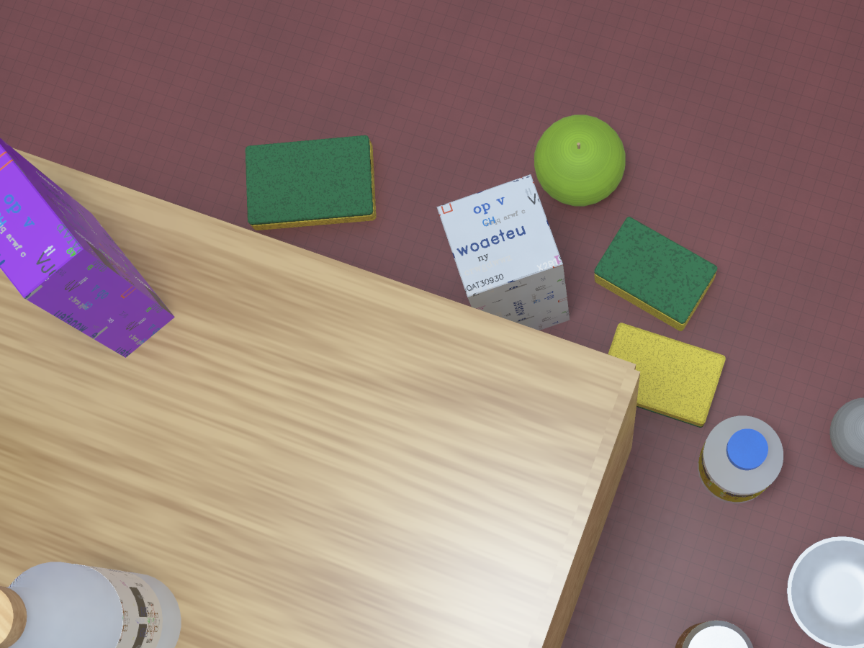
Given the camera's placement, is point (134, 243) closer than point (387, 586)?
No

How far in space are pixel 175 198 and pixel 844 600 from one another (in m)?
0.666

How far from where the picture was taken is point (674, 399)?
127.6 cm

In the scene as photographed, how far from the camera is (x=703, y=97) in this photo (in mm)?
1350

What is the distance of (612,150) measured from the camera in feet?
4.219

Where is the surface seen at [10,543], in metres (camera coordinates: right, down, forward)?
(-0.259, 0.135, 0.955)

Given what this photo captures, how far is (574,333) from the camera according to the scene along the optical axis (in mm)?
1321

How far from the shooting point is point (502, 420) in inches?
36.85

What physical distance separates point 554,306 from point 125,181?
41.5 cm

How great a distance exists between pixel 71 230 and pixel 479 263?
1.271ft

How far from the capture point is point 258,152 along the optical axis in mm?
1360

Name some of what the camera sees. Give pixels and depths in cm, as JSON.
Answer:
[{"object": "box", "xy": [507, 254], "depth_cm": 113.3}]

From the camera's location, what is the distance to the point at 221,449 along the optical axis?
3.122ft

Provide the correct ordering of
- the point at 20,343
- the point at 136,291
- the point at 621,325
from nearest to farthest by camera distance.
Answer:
the point at 136,291 → the point at 20,343 → the point at 621,325

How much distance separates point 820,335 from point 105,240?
2.082 feet

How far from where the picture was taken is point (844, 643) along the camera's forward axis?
1.229m

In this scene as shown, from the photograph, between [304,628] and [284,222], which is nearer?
[304,628]

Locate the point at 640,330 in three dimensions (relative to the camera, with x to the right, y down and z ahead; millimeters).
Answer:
(173, 5, 1291)
